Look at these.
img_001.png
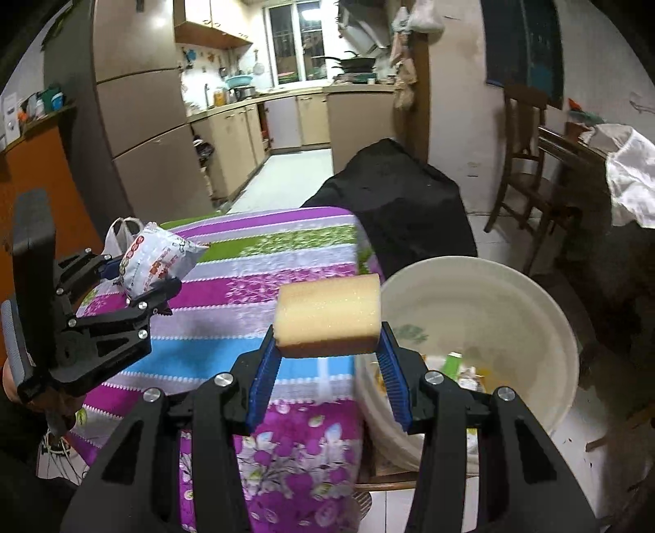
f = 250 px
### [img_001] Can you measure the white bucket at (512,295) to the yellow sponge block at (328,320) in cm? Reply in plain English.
Between the white bucket at (512,295) and the yellow sponge block at (328,320), the distance is 27.9cm.

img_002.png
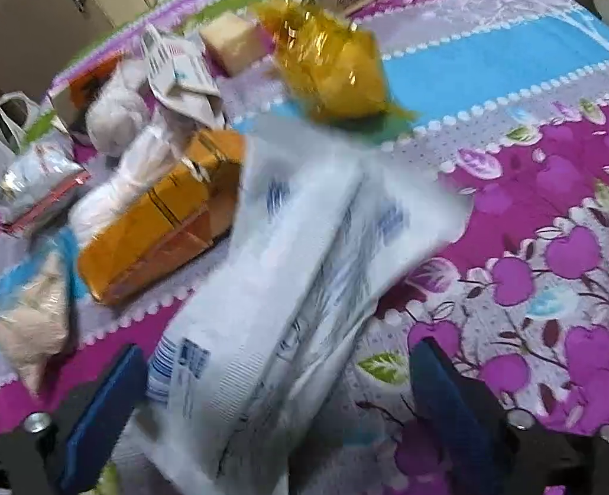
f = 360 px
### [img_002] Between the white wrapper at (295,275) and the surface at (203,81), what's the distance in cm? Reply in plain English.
Measured point to point, the white wrapper at (295,275) and the surface at (203,81) are 13.7cm apart.

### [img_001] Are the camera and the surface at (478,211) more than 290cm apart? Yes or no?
No

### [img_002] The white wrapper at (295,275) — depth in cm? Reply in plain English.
Looking through the camera, the white wrapper at (295,275) is about 10.2cm away.

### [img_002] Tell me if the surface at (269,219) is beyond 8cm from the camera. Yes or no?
Yes

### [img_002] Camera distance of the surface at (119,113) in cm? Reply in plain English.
The surface at (119,113) sits 18.5cm from the camera.

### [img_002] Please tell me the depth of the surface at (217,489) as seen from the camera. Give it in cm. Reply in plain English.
The picture puts the surface at (217,489) at a depth of 9.1cm.

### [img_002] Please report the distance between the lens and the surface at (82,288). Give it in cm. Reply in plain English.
The surface at (82,288) is at a depth of 17.1cm.

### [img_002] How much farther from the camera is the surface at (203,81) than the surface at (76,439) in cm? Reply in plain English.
How much farther the surface at (203,81) is than the surface at (76,439) from the camera: 11.9cm.

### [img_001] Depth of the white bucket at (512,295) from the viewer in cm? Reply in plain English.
Relative to the camera, the white bucket at (512,295) sits at a depth of 25.7cm.

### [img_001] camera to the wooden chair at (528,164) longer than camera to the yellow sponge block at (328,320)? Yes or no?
Yes

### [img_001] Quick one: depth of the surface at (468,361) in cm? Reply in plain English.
Relative to the camera, the surface at (468,361) sits at a depth of 35.7cm.

